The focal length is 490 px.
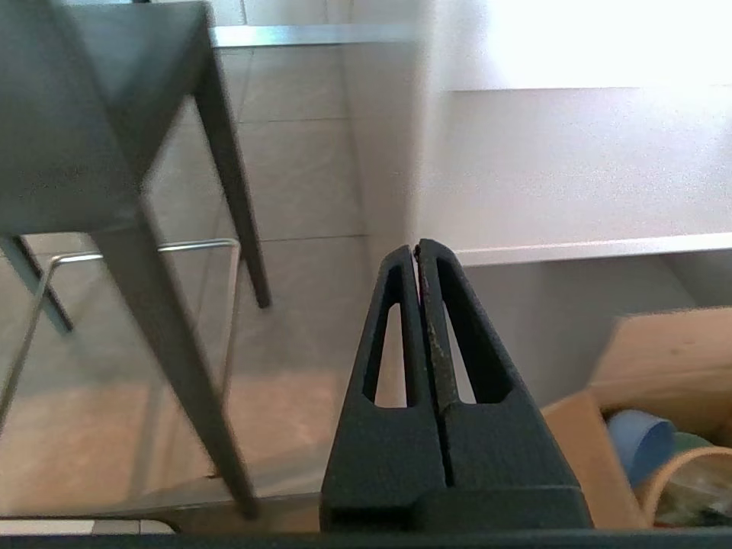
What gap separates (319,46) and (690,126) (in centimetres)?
169.3

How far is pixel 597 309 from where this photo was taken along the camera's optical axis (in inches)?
31.84

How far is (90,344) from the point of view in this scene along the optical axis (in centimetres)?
93.8

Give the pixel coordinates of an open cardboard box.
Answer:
(713, 396)

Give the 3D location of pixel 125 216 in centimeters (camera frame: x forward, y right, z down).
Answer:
(35.6, -17.3, -4.1)

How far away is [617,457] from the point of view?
1.741 ft

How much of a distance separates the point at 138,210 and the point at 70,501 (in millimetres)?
597

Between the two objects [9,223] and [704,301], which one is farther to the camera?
[704,301]

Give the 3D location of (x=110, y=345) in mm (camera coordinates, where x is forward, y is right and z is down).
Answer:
(938, -484, 134)

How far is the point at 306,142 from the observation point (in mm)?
1472

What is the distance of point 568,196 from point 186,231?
94.7 centimetres

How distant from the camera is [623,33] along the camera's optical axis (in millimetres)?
620

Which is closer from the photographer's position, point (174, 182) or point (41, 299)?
point (41, 299)

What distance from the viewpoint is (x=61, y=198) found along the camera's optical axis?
336 mm

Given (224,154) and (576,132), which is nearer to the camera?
(576,132)

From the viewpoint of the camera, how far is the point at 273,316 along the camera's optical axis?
983mm

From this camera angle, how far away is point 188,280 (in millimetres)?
1063

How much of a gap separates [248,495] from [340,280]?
496mm
